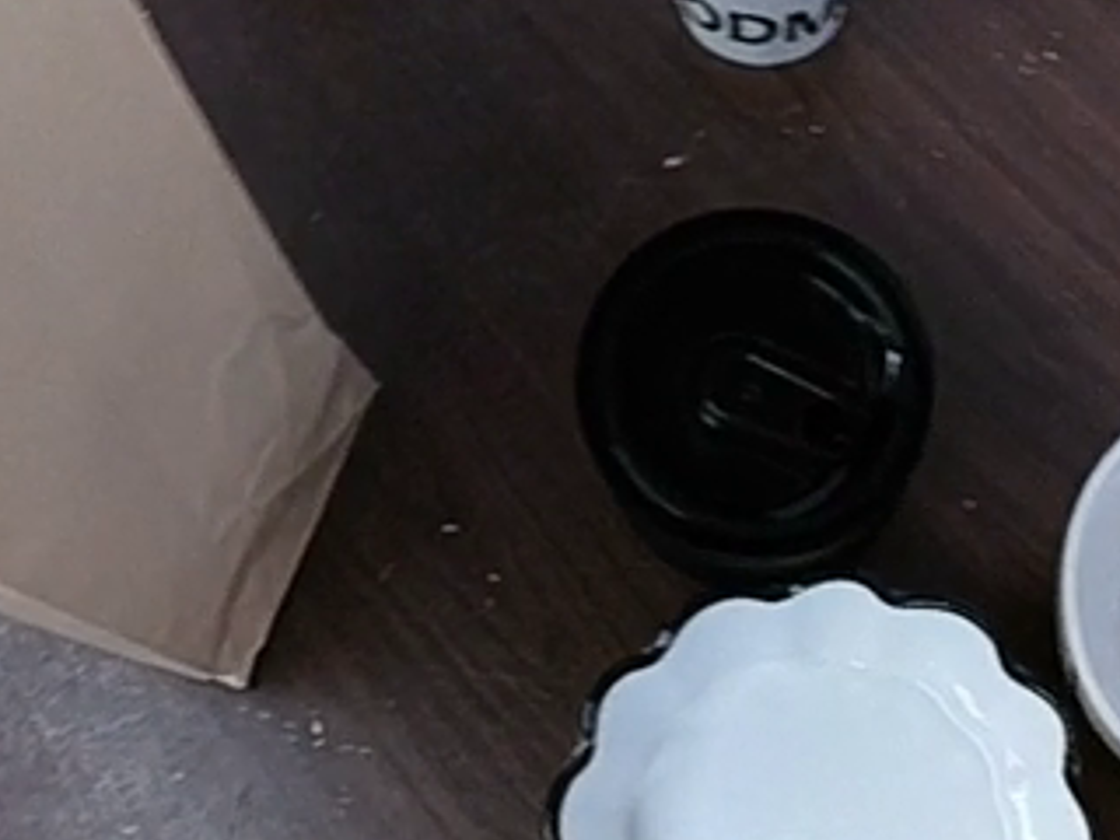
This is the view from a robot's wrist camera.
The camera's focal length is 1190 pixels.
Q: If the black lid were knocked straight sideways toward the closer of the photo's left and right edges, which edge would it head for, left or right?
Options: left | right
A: right
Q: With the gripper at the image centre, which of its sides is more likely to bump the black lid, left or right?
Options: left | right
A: right
